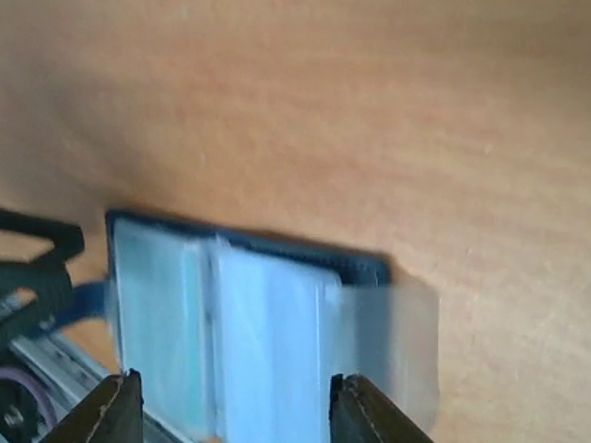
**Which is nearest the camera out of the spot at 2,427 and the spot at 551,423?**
spot at 551,423

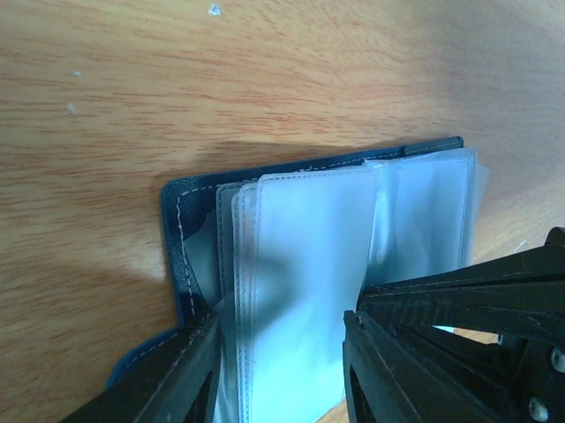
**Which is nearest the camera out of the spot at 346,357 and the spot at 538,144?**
spot at 346,357

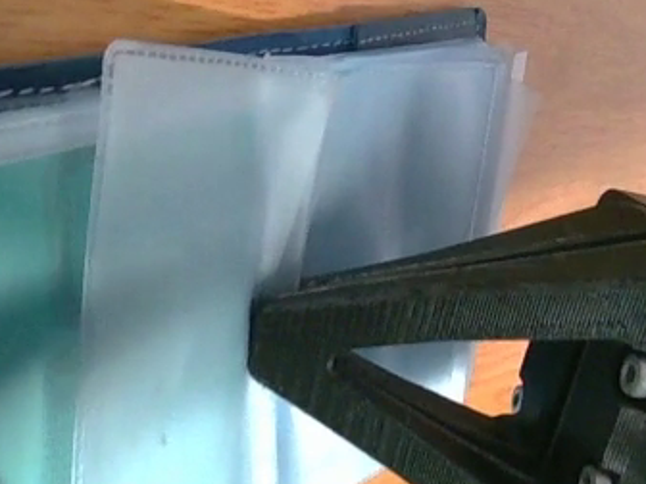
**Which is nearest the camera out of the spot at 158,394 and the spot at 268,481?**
spot at 158,394

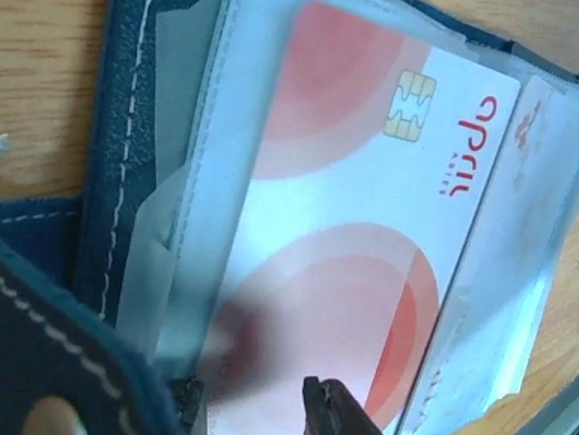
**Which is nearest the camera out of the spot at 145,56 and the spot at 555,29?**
spot at 145,56

